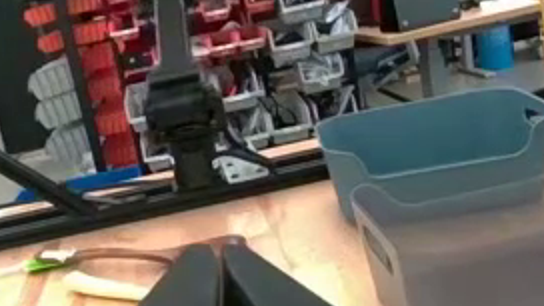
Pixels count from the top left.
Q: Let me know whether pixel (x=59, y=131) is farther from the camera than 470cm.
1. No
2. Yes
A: 1. No
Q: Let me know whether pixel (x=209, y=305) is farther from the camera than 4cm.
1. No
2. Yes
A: 2. Yes
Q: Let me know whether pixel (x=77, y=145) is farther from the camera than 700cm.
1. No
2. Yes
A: 1. No
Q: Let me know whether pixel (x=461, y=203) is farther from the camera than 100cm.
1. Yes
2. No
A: 2. No
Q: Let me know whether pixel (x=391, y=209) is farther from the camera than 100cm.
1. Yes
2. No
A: 2. No
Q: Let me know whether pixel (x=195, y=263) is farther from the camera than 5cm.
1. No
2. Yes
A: 2. Yes
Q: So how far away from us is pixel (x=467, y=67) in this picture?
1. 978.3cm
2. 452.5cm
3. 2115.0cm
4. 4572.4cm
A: 2. 452.5cm
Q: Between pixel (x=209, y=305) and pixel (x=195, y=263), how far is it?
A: 1.7cm.
